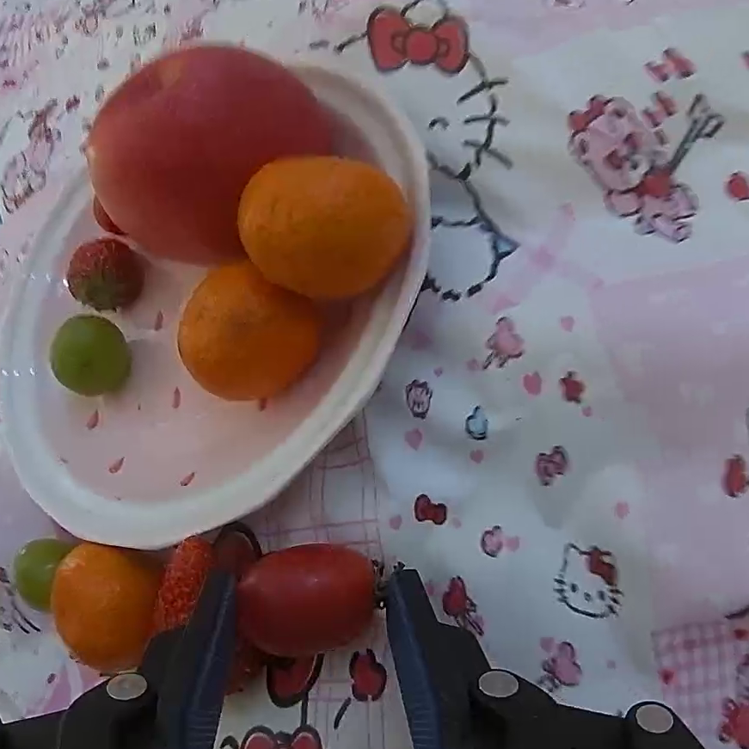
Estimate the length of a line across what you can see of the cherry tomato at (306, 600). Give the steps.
Physical size ≈ 2.9 cm
Opposite edges: (304, 544), (309, 655)
Size in pixels = √((309 - 304)² + (655 - 544)²) = 111 px
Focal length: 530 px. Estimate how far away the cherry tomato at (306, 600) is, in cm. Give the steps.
Distance from the camera = focal length · physical size / size in pixels = 530 · 2.9 / 111 = 13.8 cm
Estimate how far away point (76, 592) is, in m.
0.153
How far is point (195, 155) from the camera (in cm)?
13.0
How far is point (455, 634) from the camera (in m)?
0.093
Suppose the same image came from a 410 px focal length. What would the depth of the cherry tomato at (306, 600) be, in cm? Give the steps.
Distance from the camera = focal length · physical size / size in pixels = 410 · 2.9 / 111 = 10.7 cm
